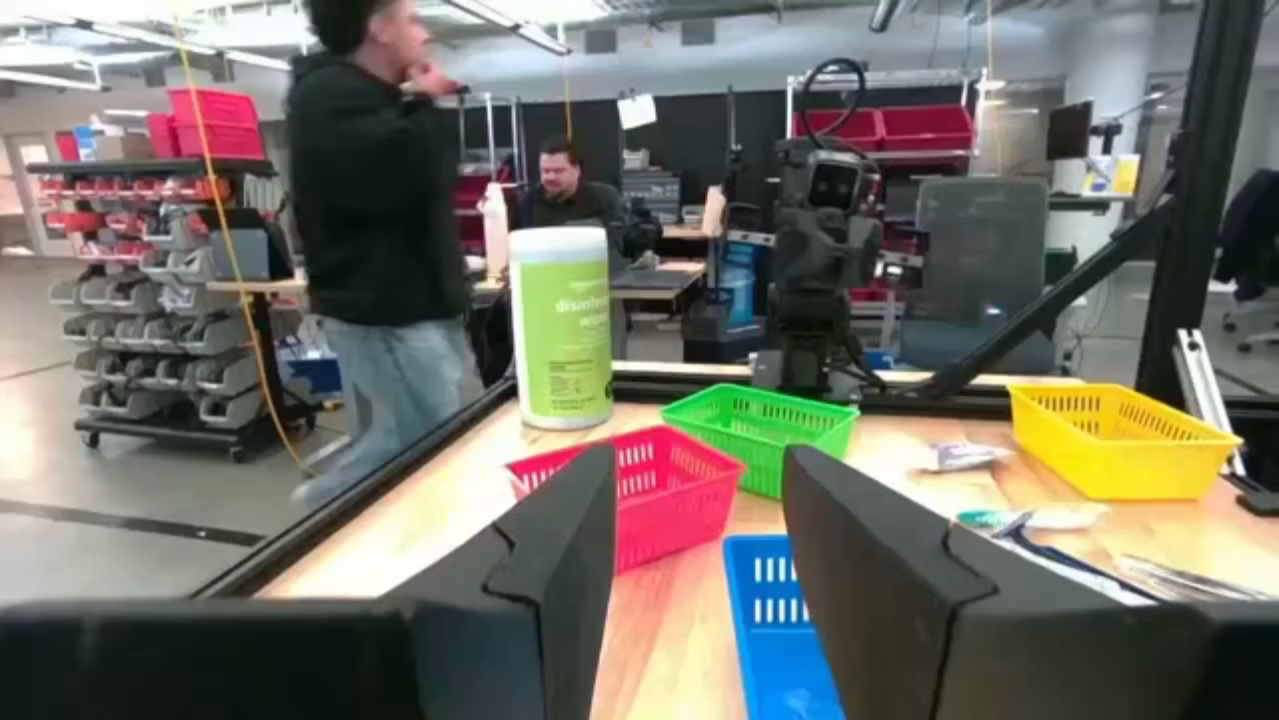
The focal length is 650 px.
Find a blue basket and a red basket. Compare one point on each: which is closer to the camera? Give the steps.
Blue basket: at (788, 683), depth ≈ 33.8 cm
Red basket: at (934, 127), depth ≈ 414.0 cm
Depths: 33.8 < 414.0
Closer: blue basket
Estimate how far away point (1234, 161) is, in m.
0.598
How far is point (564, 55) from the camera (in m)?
4.851
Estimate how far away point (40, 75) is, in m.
4.492
